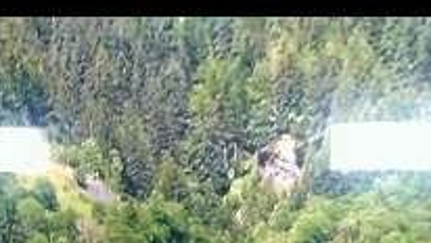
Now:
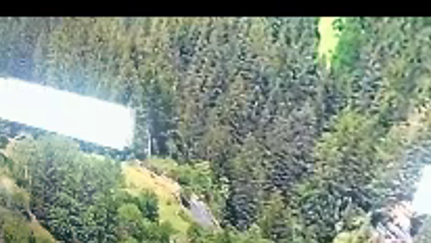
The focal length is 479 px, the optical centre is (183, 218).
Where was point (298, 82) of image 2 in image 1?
[158, 40]
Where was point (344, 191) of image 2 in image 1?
[227, 139]
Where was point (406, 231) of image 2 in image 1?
[293, 163]
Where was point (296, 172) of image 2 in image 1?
[178, 131]
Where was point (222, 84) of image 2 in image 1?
[87, 57]
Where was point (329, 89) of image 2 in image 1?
[189, 40]
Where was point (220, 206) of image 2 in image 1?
[116, 180]
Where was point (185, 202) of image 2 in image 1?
[81, 184]
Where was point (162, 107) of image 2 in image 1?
[34, 92]
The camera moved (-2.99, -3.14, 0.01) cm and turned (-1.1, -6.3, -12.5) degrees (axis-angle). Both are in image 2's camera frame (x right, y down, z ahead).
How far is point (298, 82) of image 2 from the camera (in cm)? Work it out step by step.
Same point in image 1: (158, 40)
Lens distortion: small
Corrected for the turn = (158, 40) rotated by (1.1, 6.3, 12.5) degrees = (251, 33)
Parallax in y = 33 - 82 = -49 px
Pixels from centre = 33 - 218 = -185 px
Depth = (focal length * move down - pixels from centre * move ahead) / parallax = (479 * (-3.14) - (-185) * 0.01) / (-49) = (-1504.06 - (-1.85)) / (-49) = -1502.21 / (-49) = 30.7 cm
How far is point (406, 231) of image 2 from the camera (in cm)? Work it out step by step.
Same point in image 1: (293, 163)
Lens distortion: small
Corrected for the turn = (293, 163) rotated by (1.1, 6.3, 12.5) degrees = (361, 184)
Parallax in y = 184 - 231 = -47 px
Pixels from centre = 184 - 218 = -34 px
Depth = (focal length * move down - pixels from centre * move ahead) / parallax = (479 * (-3.14) - (-34) * 0.01) / (-47) = (-1504.06 - (-0.34)) / (-47) = -1503.72 / (-47) = 32.0 cm
